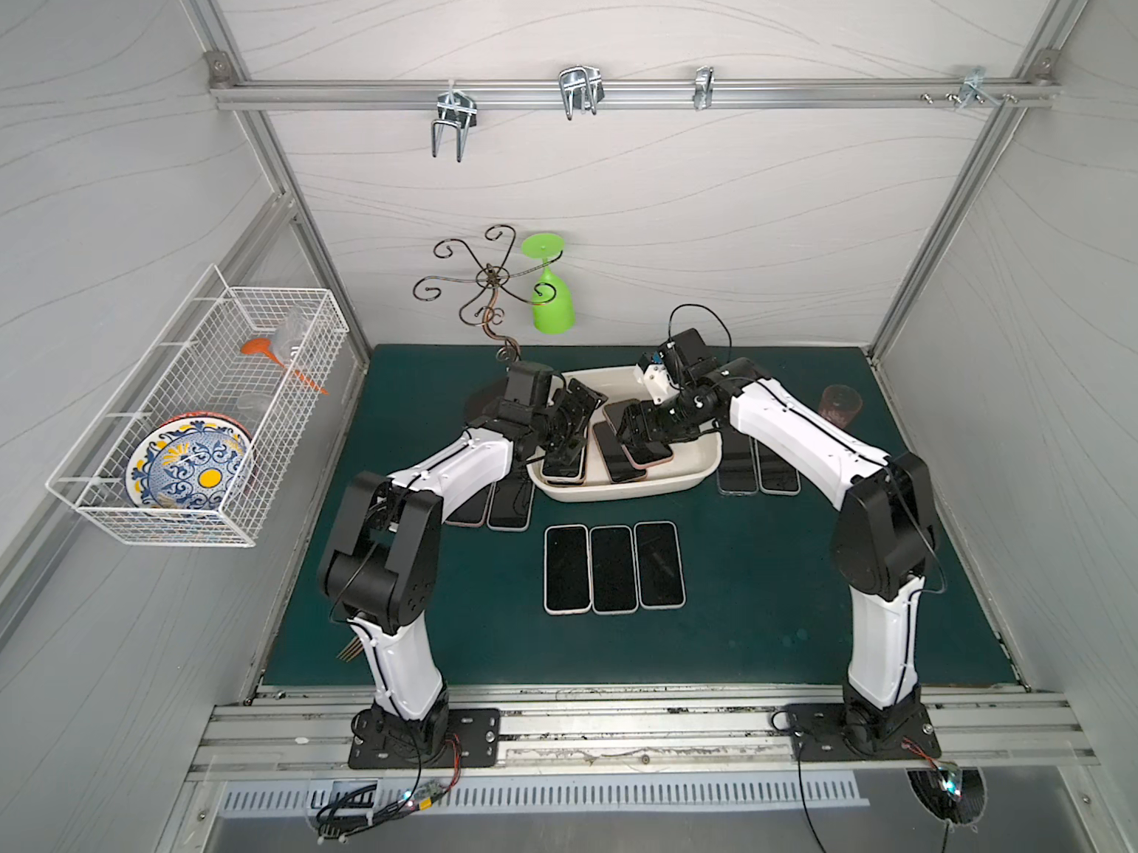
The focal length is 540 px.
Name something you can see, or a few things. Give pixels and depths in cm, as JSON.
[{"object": "black wire cup stand", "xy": [481, 308], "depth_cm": 84.3}, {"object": "green plastic goblet", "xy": [553, 311], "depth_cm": 101.5}]
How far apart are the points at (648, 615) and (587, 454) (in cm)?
31.3
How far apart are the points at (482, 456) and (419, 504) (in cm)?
14.5
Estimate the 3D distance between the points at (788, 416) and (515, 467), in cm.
34.3
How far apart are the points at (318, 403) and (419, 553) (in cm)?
36.0
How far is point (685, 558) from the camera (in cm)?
91.2
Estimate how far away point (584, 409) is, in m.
0.84
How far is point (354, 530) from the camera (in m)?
0.51
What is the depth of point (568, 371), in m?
1.09
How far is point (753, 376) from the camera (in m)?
0.67
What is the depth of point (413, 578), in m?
0.49
